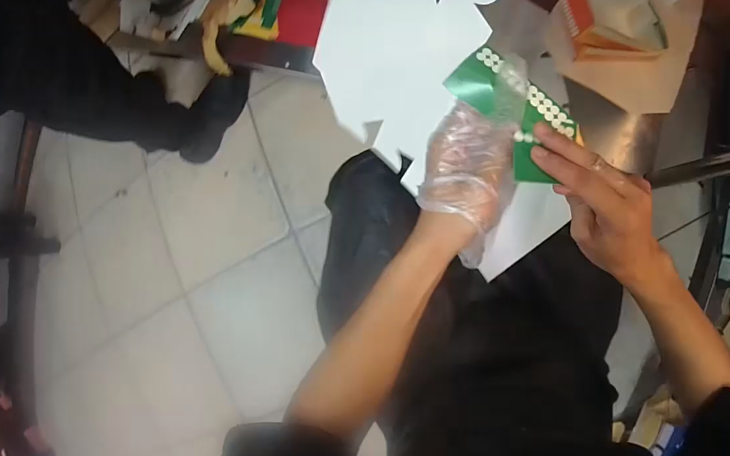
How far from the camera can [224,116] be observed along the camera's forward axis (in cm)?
95.3

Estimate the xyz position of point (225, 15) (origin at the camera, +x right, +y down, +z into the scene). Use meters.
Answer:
(-0.335, -0.459, 0.773)

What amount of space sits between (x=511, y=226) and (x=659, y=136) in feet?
2.319

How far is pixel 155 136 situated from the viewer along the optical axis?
97.0 cm

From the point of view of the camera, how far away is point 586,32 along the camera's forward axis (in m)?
0.498

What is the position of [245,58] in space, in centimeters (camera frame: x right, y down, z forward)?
(-31.3, -41.0, 91.3)

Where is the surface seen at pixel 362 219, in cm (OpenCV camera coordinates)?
(-0.3, -1.1, 53.2)

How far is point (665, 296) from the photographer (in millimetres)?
286

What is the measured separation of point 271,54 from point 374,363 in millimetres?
824

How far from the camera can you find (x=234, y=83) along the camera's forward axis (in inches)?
36.42

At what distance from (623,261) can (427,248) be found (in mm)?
169

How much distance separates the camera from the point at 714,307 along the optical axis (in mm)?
623

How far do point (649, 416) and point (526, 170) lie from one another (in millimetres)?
685

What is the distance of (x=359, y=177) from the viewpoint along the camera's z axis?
540 millimetres

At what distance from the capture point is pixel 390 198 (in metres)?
0.516

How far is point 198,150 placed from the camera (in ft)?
3.234
